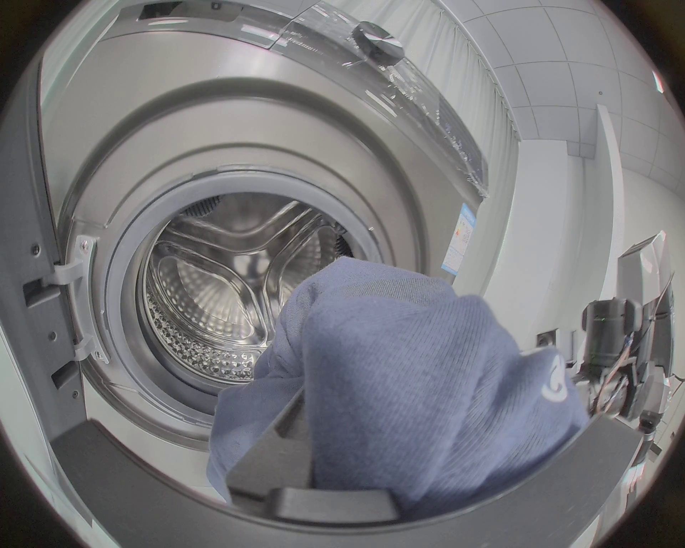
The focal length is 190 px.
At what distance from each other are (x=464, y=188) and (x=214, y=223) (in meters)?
0.479

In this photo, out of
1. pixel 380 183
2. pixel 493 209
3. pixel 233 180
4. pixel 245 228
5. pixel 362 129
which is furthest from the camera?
pixel 493 209

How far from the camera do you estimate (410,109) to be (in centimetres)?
15.0

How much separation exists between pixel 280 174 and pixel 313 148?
3.7 centimetres

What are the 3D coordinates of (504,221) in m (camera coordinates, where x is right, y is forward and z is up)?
(1.888, 1.680, 0.613)

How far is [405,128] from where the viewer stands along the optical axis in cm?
15.8

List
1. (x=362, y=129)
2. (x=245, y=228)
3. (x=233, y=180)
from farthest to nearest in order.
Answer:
(x=245, y=228), (x=362, y=129), (x=233, y=180)

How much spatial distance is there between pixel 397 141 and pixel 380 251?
120 mm

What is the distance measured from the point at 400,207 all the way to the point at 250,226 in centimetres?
33.3

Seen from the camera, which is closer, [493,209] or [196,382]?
[196,382]

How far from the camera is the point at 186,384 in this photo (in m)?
0.185

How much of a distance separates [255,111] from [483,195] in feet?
1.130

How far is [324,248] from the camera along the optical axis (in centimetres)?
51.3

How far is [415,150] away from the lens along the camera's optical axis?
0.173 m

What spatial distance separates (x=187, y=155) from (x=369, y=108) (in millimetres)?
160

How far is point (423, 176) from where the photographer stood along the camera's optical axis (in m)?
0.190

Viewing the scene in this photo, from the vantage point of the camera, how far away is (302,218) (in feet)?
1.440

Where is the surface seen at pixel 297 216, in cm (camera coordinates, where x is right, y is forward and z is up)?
(-10.8, 43.1, 13.9)

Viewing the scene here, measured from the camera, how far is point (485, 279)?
1831 mm

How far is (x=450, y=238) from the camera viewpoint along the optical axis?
0.826 ft

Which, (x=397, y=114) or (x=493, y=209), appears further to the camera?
(x=493, y=209)

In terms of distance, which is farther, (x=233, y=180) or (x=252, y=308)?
(x=252, y=308)

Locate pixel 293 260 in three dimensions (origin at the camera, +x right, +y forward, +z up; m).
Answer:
(-0.125, 0.470, 0.035)
